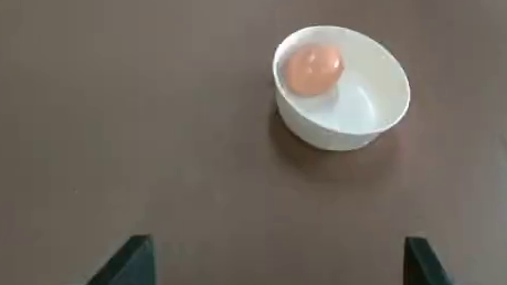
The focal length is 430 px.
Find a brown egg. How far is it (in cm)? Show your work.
Location: (316, 66)
Endpoints: (286, 70), (342, 70)
Size in the image = 342 - 286 = 56 px
Real size ~ 5.0 cm
Depth = focal length * real size / size in the image = 430 * 5.0 / 56 = 38.4 cm
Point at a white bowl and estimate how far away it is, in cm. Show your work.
Location: (367, 102)
Endpoints: (341, 28), (341, 150)
Size in the image = 150 - 28 = 122 px
Real size ~ 11.4 cm
Depth = focal length * real size / size in the image = 430 * 11.4 / 122 = 40.2 cm
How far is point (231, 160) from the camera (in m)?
0.344
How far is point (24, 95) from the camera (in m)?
0.336
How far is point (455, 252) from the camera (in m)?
0.340
